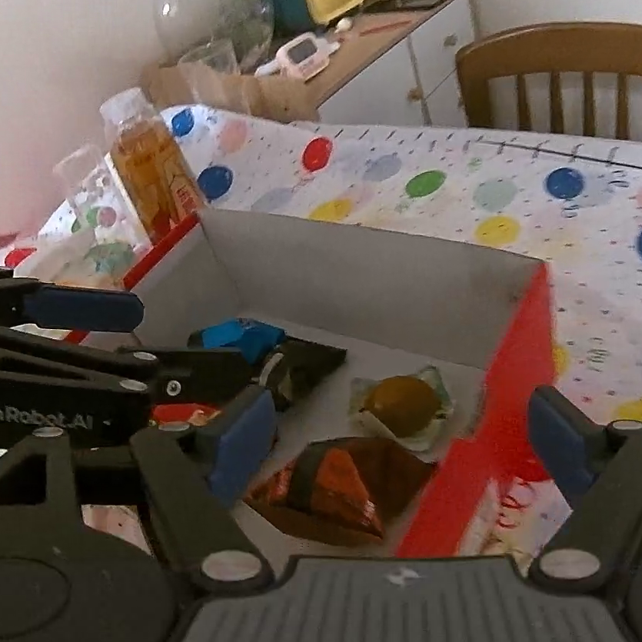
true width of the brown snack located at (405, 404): 4.0 cm
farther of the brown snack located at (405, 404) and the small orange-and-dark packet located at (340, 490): the brown snack
